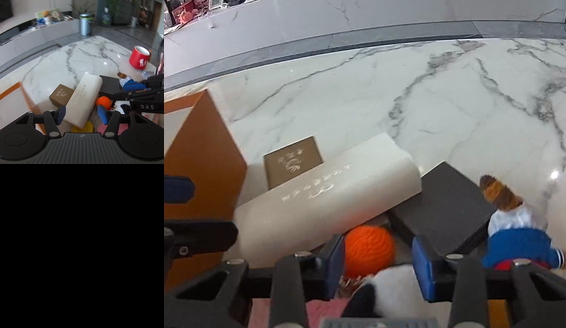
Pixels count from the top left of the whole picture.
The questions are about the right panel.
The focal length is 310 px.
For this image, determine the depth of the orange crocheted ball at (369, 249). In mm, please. 217 mm
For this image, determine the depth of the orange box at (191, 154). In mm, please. 264 mm
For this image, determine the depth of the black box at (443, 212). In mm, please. 238 mm
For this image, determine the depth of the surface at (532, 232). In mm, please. 187 mm
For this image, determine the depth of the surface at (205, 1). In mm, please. 1698 mm
